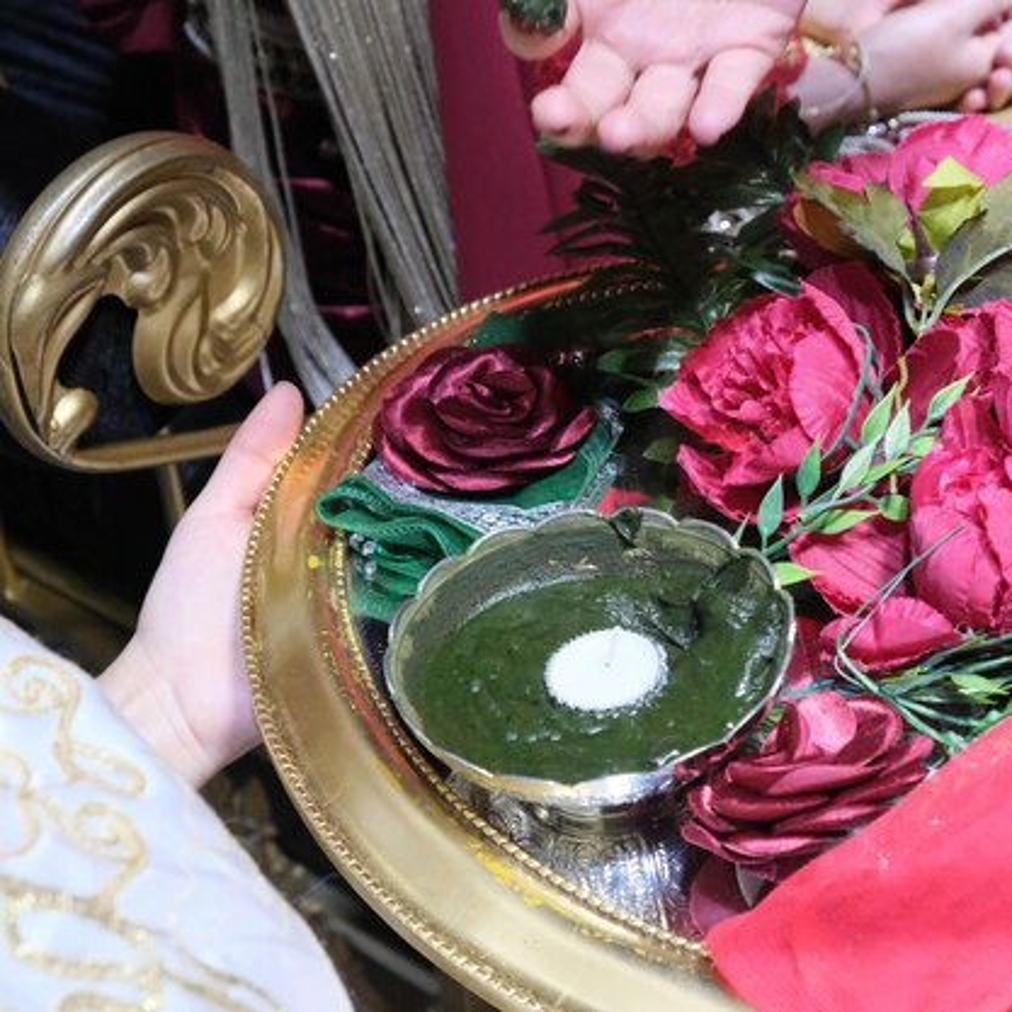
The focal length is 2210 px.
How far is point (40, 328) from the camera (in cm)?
92.8
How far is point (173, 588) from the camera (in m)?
0.831
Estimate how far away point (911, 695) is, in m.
0.684
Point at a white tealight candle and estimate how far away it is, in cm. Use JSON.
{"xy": [605, 671], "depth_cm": 67.5}
